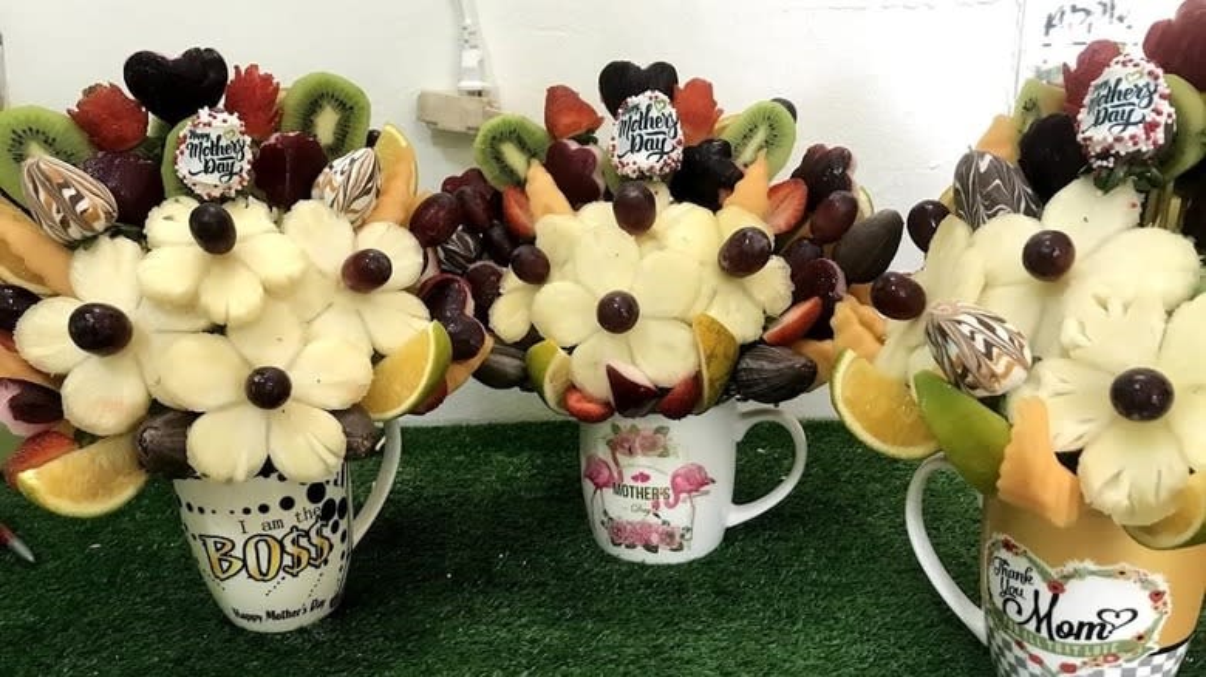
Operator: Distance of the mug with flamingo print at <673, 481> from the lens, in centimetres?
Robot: 97.4cm
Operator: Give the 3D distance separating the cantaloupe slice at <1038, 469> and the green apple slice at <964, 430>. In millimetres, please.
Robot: 38mm
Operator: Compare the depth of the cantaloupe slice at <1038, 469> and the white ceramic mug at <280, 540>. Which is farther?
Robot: the white ceramic mug
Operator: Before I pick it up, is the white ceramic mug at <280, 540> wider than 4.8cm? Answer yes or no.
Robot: yes
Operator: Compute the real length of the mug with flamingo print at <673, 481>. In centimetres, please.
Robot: 13.4cm
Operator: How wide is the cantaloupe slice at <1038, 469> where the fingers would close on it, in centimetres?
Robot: 2.9cm
